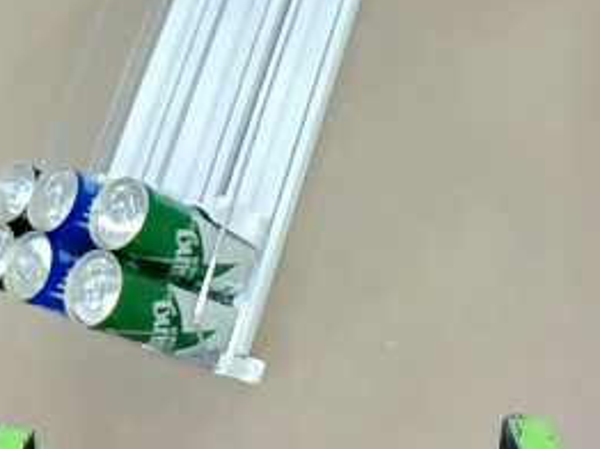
Please report the distance between the lens and point 362,379.
A. 120.3 centimeters
B. 27.2 centimeters
C. 57.2 centimeters
D. 12.9 centimeters
-> C
Taking depth into account, what's the distance between point 296,108 and point 362,379?
A. 5.5 centimeters
B. 11.2 centimeters
C. 22.9 centimeters
-> C
camera to point 85,369 distance pls
A. 71.5 centimeters
B. 43.0 centimeters
-> A
What depth would a depth sensor at the camera report for point 218,120?
A. 38.7 centimeters
B. 71.4 centimeters
-> B
